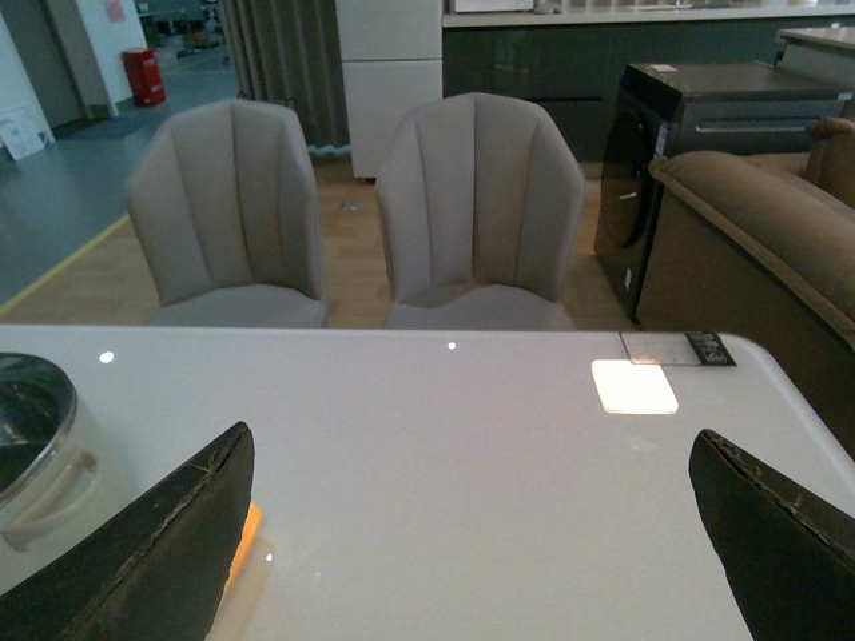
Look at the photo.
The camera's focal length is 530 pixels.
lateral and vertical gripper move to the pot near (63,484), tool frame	left 11 inches, down 9 inches
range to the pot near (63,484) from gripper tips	16 inches
